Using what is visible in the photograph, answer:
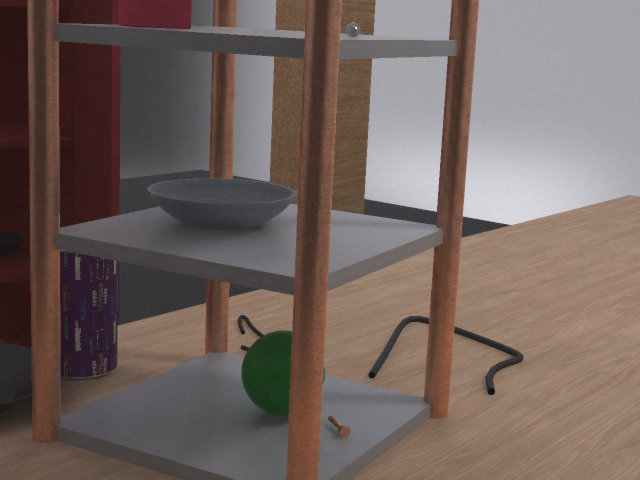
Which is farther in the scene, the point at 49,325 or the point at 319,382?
the point at 49,325

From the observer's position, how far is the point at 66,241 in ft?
2.507

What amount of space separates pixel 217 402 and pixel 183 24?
1.004 ft

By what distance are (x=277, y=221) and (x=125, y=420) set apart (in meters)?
0.196

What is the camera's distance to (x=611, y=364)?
104.5cm

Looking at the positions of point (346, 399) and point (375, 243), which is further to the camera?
point (346, 399)

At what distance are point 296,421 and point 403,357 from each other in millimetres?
373

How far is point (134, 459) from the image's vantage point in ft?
2.512

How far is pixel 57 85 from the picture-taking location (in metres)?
0.749

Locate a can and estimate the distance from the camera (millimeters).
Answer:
[88, 316], 917 millimeters

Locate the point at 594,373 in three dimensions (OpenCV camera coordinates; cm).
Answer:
(26.4, 12.9, 101.6)

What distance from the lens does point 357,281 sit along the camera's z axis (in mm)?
1324

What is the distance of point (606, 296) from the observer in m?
1.308

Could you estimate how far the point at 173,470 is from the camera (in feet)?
2.457

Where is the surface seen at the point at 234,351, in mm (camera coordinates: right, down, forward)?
(-84, 109, 1031)

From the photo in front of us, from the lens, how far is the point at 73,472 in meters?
0.749

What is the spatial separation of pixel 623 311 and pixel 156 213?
63.3cm

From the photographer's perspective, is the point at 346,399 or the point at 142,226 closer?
the point at 142,226
